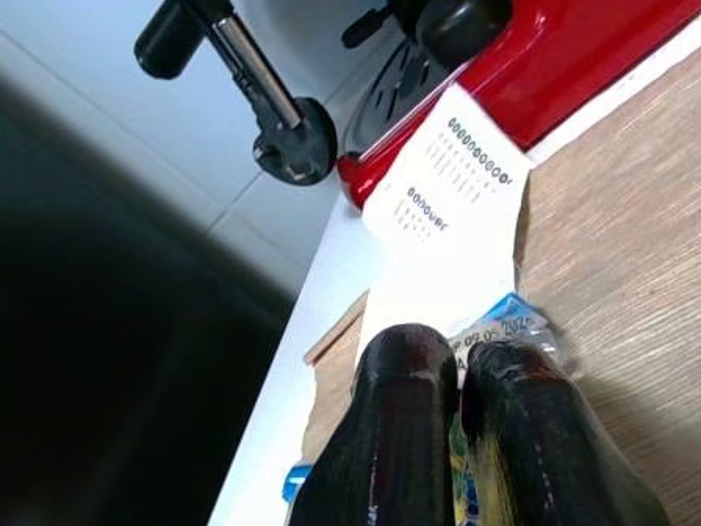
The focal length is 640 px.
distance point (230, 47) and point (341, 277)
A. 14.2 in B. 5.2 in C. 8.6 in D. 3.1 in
B.
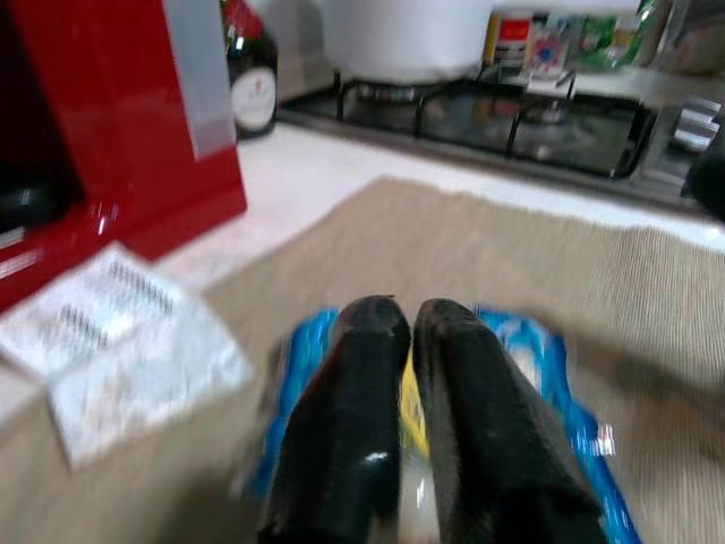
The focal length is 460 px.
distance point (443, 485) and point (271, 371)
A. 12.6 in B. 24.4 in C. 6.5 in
C.
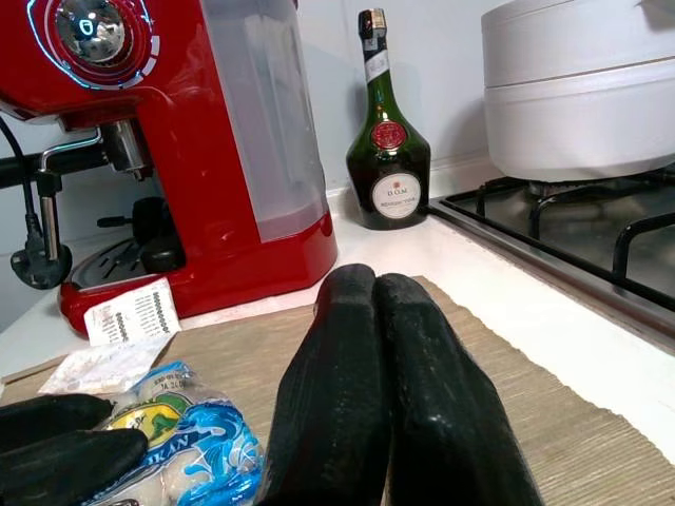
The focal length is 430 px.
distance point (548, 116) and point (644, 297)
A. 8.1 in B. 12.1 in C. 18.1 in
A.
